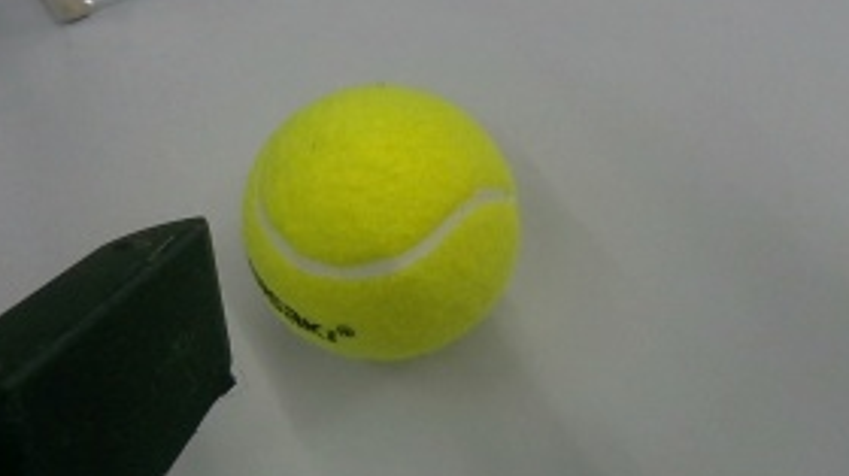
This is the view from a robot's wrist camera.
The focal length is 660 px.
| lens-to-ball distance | 133 mm |
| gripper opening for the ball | 62 mm |
